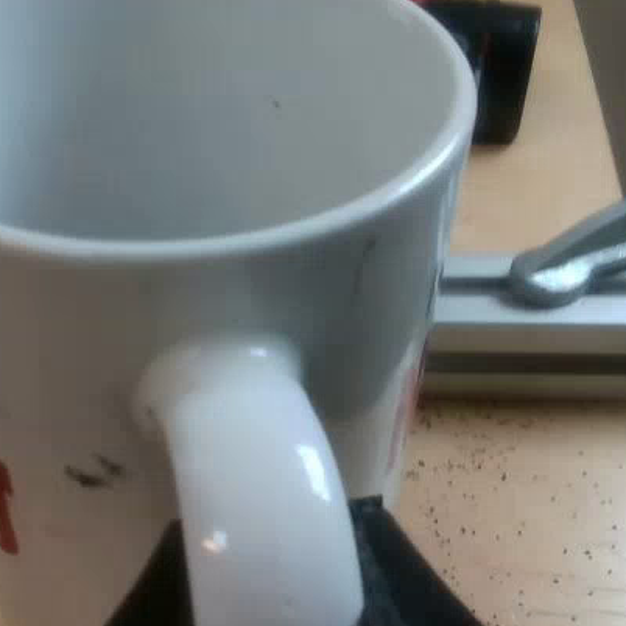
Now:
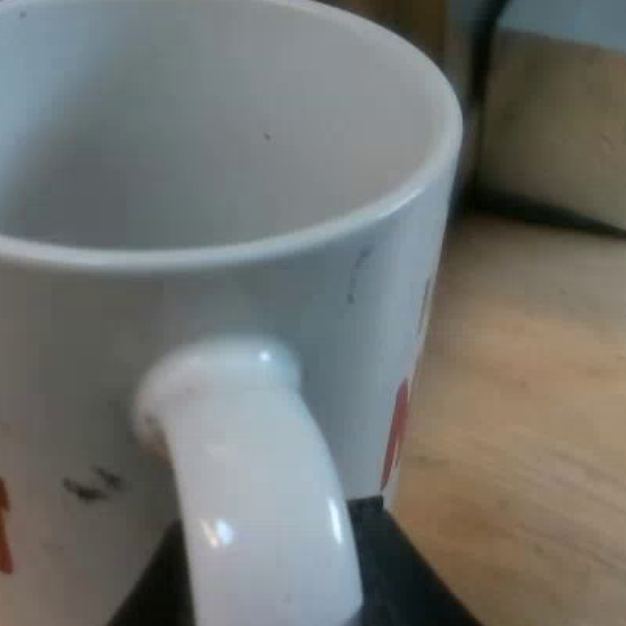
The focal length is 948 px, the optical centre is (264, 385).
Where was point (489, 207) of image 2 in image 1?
out of view
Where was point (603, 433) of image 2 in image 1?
out of view
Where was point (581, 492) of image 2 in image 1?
out of view
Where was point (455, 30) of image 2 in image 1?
out of view
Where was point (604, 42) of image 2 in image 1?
out of view
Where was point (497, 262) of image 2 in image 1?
out of view
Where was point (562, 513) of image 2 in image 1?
out of view
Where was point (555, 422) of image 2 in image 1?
out of view
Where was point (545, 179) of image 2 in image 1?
out of view
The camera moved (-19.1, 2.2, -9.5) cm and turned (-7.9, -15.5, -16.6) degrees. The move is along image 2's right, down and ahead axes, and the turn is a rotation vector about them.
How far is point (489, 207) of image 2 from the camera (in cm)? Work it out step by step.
In image 1: out of view, so can't triangulate
Depth ~ 40.9 cm
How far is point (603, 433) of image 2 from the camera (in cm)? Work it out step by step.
In image 1: out of view, so can't triangulate
Depth ~ 33.8 cm
